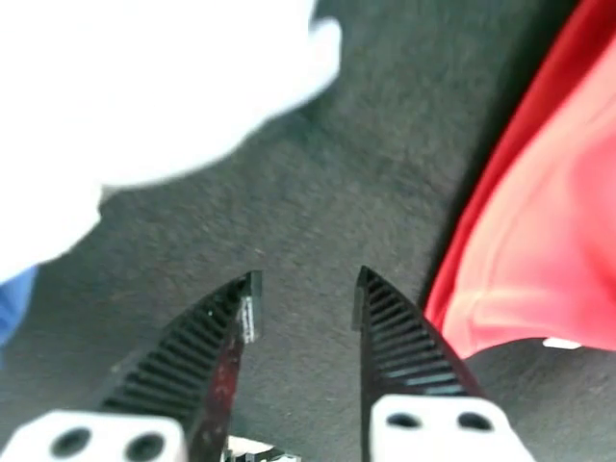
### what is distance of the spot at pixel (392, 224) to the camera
Close to 19.0cm.

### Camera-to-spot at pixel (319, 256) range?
It's 19.9cm away.

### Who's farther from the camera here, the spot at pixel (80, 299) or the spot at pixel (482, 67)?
The spot at pixel (80, 299) lies farther out.

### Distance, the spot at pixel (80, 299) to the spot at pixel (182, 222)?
7.3cm

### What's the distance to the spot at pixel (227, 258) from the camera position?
19.9cm or so.

